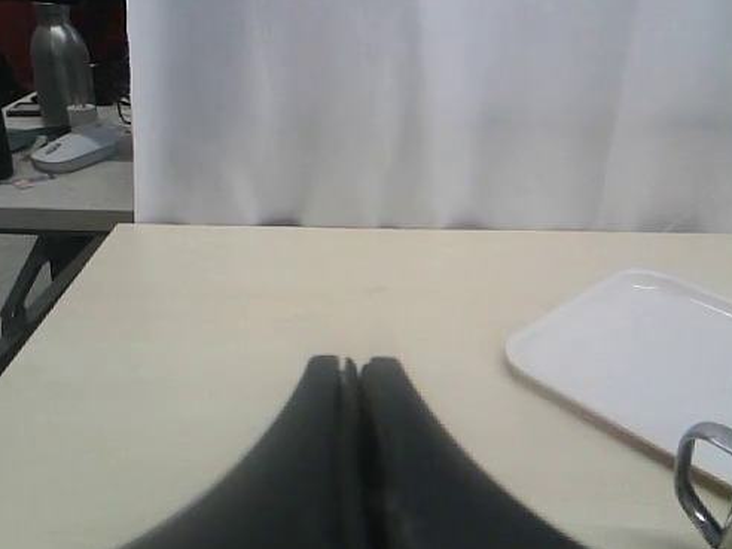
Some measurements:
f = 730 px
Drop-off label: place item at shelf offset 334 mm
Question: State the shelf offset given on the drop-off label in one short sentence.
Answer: The shelf offset is 334 mm.

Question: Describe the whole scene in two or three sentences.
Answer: A pale tabletop fills most of the view, with dark gripper fingers at the bottom centre and a white tray with rounded corners on the right, near a curved metal loop. Behind the table hangs a white curtain. To its left, another surface holds a metal bottle and a white computer mouse.

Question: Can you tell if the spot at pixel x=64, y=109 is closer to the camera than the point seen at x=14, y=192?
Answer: No.

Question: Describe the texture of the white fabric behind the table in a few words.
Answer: Plain, with soft vertical folds

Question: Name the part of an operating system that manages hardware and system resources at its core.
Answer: The kernel

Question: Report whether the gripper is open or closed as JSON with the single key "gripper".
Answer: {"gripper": "closed"}

